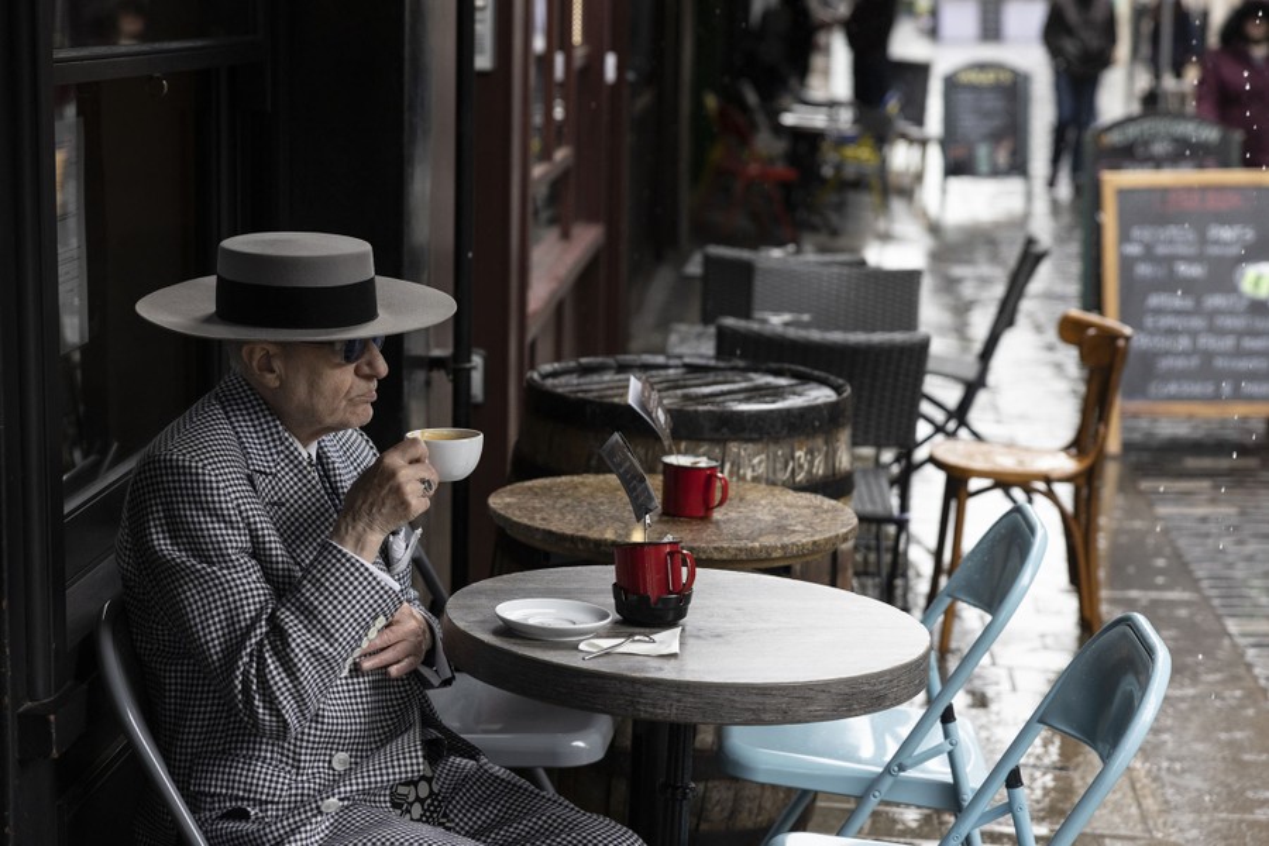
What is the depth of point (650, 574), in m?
2.971
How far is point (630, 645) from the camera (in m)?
2.881
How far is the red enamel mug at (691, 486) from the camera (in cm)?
366.4
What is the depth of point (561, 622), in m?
3.008
